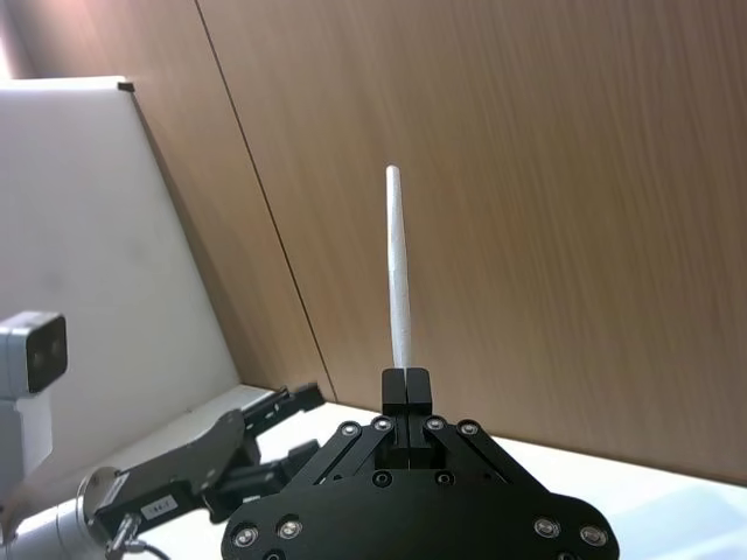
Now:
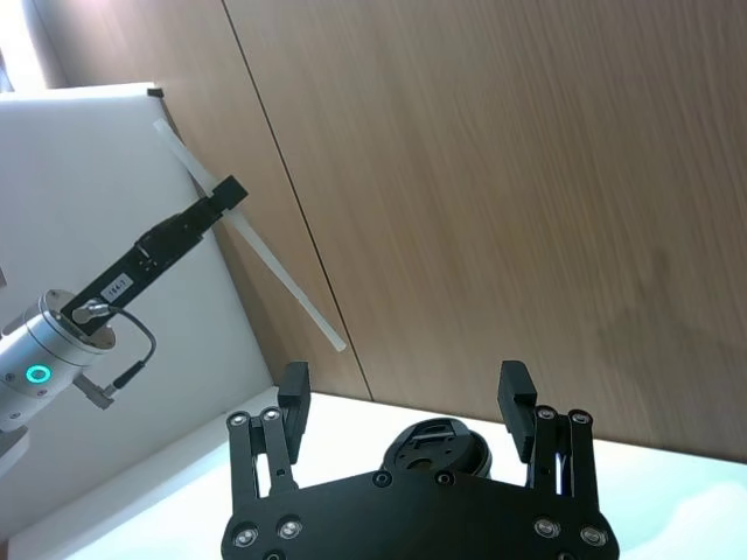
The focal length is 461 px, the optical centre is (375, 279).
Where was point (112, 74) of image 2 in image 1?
[81, 61]
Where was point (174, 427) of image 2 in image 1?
[136, 425]
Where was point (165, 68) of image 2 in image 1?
[137, 63]
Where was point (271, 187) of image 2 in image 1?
[240, 186]
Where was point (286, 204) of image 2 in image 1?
[255, 205]
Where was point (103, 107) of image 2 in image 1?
[69, 98]
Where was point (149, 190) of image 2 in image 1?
[117, 184]
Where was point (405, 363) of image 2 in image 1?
[369, 366]
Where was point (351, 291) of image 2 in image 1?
[318, 293]
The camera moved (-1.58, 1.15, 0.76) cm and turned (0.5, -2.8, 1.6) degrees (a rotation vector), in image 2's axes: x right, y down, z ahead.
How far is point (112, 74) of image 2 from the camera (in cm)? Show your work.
Match in image 1: (81, 61)
Lens distortion: small
With the camera's turn undone = (81, 61) rotated by (-0.5, 2.8, -1.6) degrees = (107, 80)
Shift in y = 80 − 74 = 6 px, too small to triangulate
Depth by eye ≈ 99.1 cm
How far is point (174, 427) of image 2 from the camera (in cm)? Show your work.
Match in image 1: (136, 425)
Lens distortion: small
With the camera's turn undone = (136, 425) rotated by (-0.5, 2.8, -1.6) degrees = (167, 432)
Shift in x = 167 − 174 = -7 px, too small to triangulate
Depth by eye ≈ 84.0 cm
